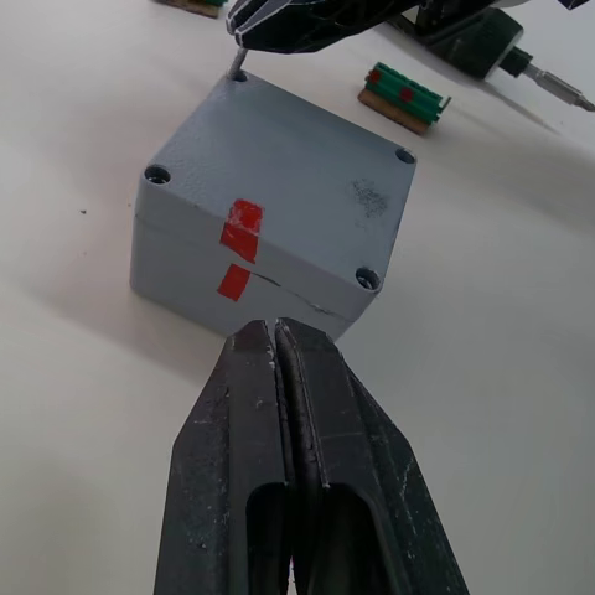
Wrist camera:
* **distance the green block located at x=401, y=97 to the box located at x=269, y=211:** 187 millimeters
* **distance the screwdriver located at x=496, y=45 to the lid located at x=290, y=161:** 249 millimeters
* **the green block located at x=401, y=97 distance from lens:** 284 millimeters
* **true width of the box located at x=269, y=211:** 77 millimeters
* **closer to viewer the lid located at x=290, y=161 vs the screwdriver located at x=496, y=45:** The lid
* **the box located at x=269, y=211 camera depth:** 147 millimeters
